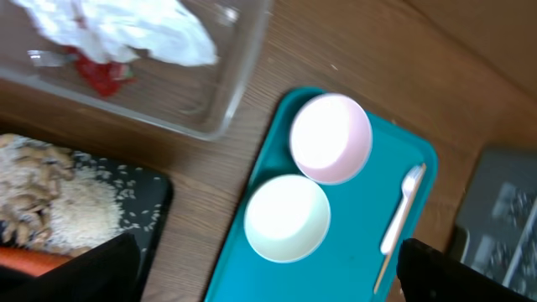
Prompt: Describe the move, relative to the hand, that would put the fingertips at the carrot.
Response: Left 27.1 centimeters; down 17.8 centimeters; forward 15.0 centimeters

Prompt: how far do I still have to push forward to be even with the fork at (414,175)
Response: 32.8 centimeters

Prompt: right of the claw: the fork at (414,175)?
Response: Yes

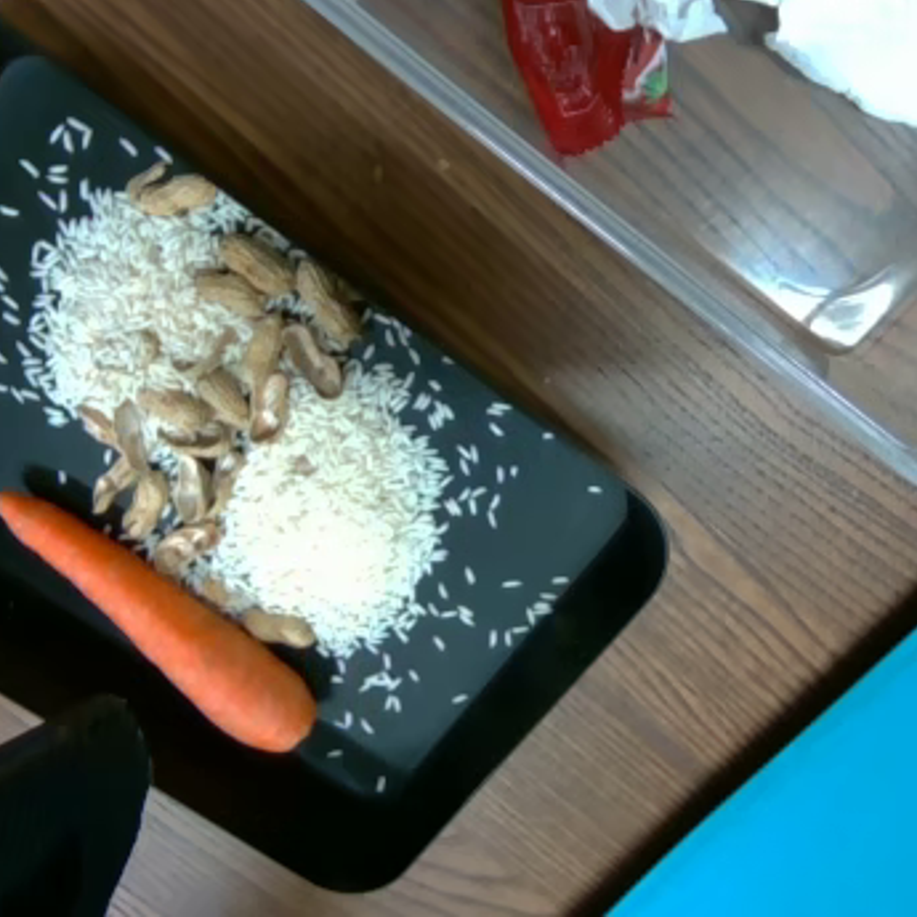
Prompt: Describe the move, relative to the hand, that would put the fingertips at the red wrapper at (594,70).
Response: Right 1.0 centimeters; up 6.0 centimeters; forward 18.0 centimeters

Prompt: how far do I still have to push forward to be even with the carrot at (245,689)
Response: 16.3 centimeters

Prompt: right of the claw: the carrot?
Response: No

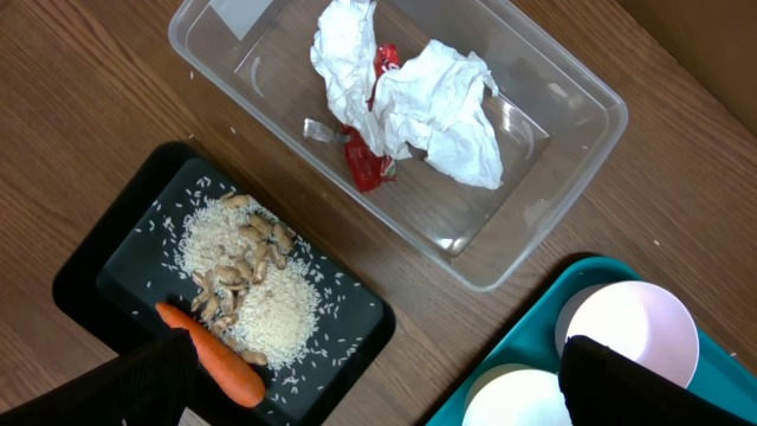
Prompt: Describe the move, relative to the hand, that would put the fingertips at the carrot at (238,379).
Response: Left 13.2 centimeters; down 22.5 centimeters; forward 18.2 centimeters

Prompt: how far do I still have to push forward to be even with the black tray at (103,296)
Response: 22.8 centimeters

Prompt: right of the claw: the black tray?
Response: No

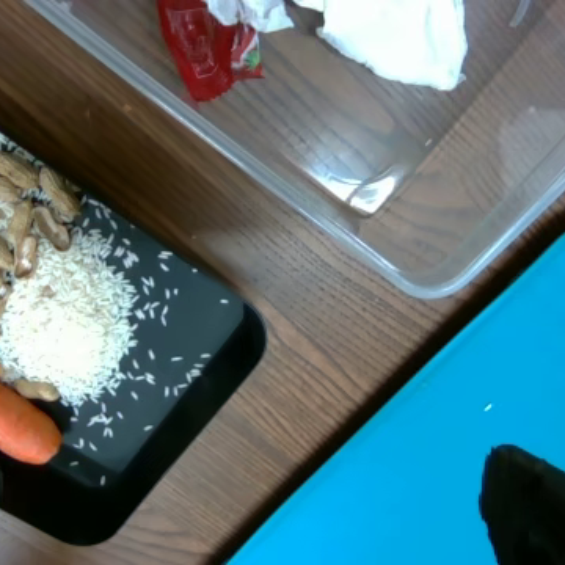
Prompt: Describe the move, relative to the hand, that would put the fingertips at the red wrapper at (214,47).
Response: Left 1.2 centimeters; up 6.7 centimeters; forward 18.0 centimeters

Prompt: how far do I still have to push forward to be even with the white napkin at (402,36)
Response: 20.6 centimeters

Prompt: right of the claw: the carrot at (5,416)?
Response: No

